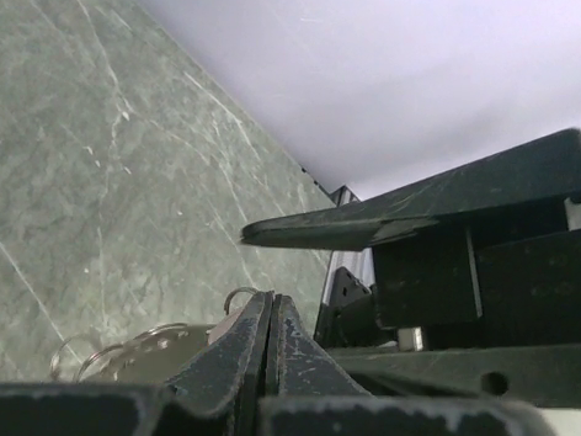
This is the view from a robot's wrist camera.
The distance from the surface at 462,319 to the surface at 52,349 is 0.292 meters.
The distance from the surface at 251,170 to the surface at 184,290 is 0.238 meters.
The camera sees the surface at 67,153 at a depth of 0.444 meters.
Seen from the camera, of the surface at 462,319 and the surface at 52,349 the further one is the surface at 52,349.
